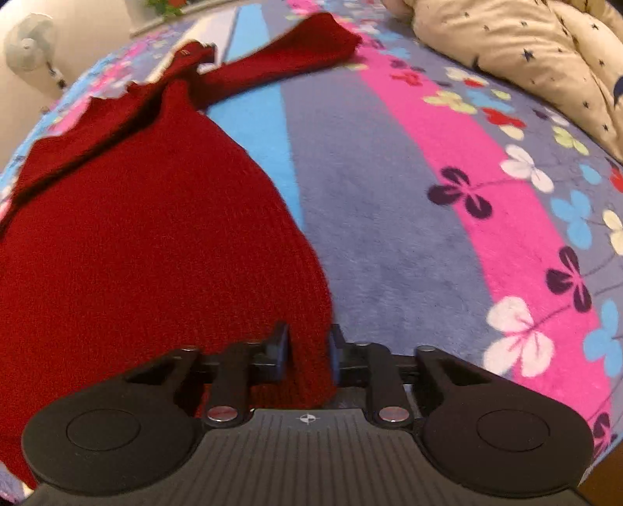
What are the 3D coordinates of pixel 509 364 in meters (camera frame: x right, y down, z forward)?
(0.132, 0.068, 0.150)

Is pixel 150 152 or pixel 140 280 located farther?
pixel 150 152

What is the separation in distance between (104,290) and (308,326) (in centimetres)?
14.6

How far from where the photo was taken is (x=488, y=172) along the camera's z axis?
0.778 feet

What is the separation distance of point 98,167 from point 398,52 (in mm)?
553

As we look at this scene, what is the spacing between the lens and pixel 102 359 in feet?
0.472

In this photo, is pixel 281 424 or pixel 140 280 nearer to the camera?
pixel 281 424

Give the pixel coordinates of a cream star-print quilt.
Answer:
(525, 51)

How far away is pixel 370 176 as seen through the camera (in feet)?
0.790

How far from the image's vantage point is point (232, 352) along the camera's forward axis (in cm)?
8.8

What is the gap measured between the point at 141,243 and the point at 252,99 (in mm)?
264

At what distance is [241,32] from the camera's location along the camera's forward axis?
0.630 metres

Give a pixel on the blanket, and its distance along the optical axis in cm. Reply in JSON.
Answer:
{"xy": [409, 217], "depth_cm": 21.4}

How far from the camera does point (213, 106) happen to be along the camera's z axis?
347mm

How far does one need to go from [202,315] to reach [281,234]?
6.8 cm

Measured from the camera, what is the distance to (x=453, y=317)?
0.170 m

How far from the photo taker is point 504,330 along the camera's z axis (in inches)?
6.33

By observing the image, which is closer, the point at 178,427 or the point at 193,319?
the point at 178,427

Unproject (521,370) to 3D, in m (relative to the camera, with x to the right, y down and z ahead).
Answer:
(0.142, 0.073, 0.146)
